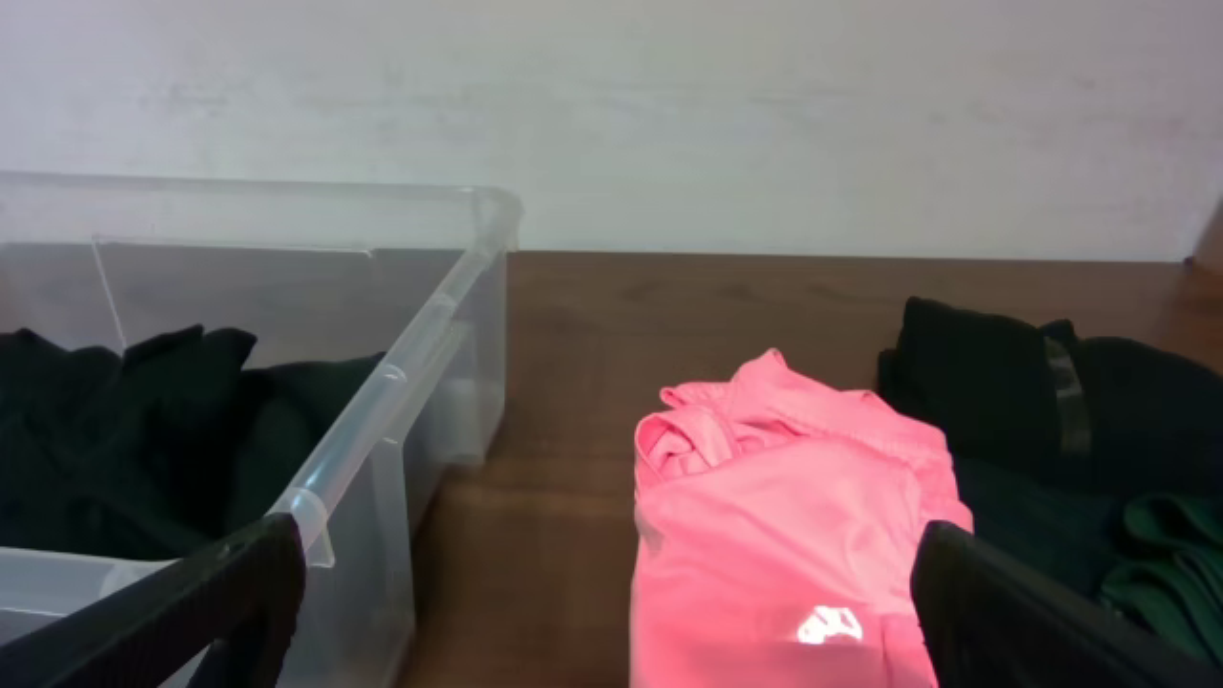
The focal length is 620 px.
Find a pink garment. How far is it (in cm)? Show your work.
Position in the image: (795, 480)
Endpoints: (637, 518), (969, 518)
Span in pixels = 969 − 637 = 332 px
Real span ≈ 13.5 cm
Depth = focal length × real span / span in pixels = 620 × 13.5 / 332 = 25.2 cm
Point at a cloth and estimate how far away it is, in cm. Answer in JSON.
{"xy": [159, 440], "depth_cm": 26.1}
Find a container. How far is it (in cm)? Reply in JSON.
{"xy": [354, 270], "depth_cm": 37.9}
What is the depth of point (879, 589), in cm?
21.9
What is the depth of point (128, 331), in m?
0.415
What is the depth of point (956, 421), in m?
0.327
